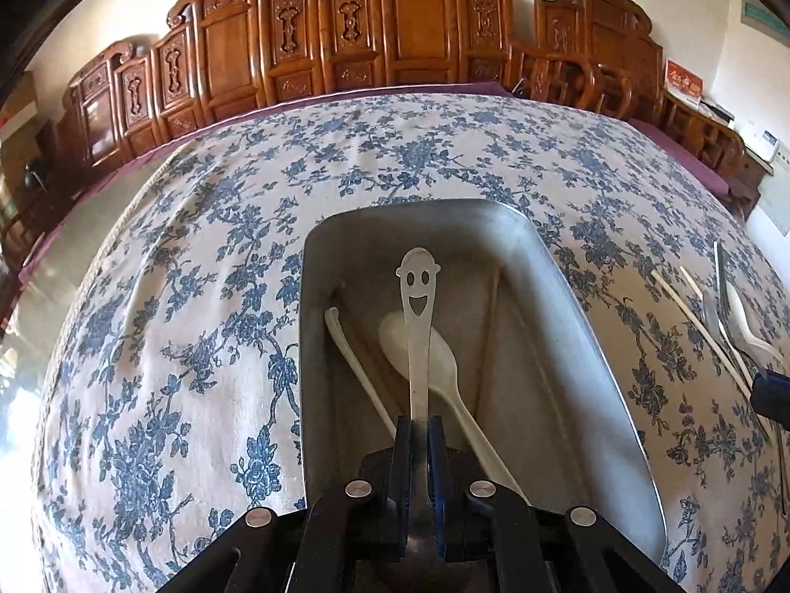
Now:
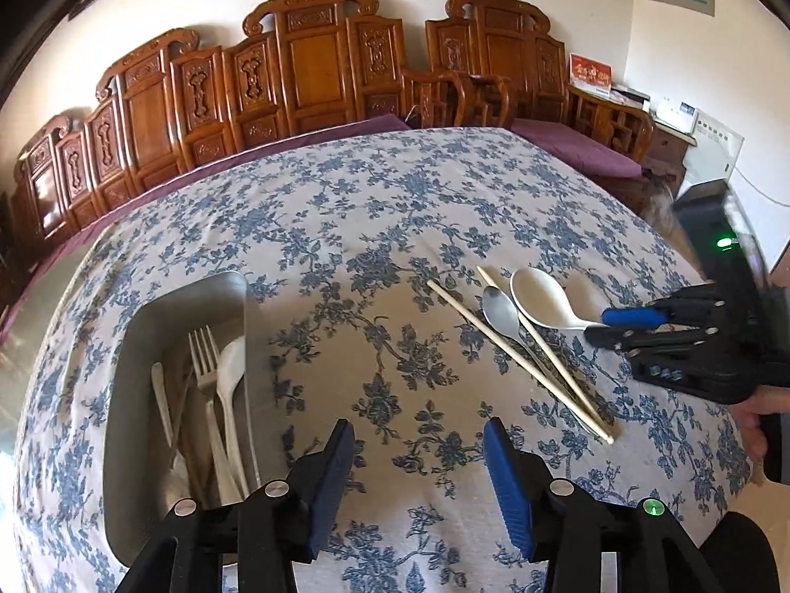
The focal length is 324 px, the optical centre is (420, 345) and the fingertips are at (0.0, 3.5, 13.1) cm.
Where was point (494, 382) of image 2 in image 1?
[715, 382]
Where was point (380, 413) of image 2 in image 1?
[651, 402]
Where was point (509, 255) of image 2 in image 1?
[693, 261]
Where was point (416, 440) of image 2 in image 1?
[681, 431]
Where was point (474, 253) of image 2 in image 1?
[670, 251]
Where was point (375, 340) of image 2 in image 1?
[631, 323]
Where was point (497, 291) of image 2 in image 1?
[704, 296]
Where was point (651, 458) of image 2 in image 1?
[788, 462]
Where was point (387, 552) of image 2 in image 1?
[666, 544]
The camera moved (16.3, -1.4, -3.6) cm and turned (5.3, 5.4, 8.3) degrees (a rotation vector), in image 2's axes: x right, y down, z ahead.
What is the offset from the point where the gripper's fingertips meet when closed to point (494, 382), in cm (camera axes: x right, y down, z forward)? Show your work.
Same point in image 1: (715, 382)
Lens distortion: too large to triangulate
Depth ≈ 22.6 cm
Right of the camera = (x − centre x) × depth ÷ focal length = (494 − 420) × 22.6 ÷ 324 = 5.2 cm
Down from the camera = (y − centre y) × depth ÷ focal length = (382 − 345) × 22.6 ÷ 324 = 2.6 cm
From the fingertips = (right, down, depth) − fingertips = (5.2, 2.6, 22.6) − (0.0, 3.5, 13.1) = (5.2, -0.9, 9.5) cm
Would closing now pinch that exact spot? no
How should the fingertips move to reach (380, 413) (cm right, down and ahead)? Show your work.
Same point in image 1: (651, 402)
Lens distortion: too large to triangulate
Depth ≈ 21.1 cm
Right of the camera = (x − centre x) × depth ÷ focal length = (380 − 420) × 21.1 ÷ 324 = -2.6 cm
Down from the camera = (y − centre y) × depth ÷ focal length = (413 − 345) × 21.1 ÷ 324 = 4.4 cm
From the fingertips = (right, down, depth) − fingertips = (-2.6, 4.4, 21.1) − (0.0, 3.5, 13.1) = (-2.6, 0.9, 8.0) cm
Would closing now pinch that exact spot? no
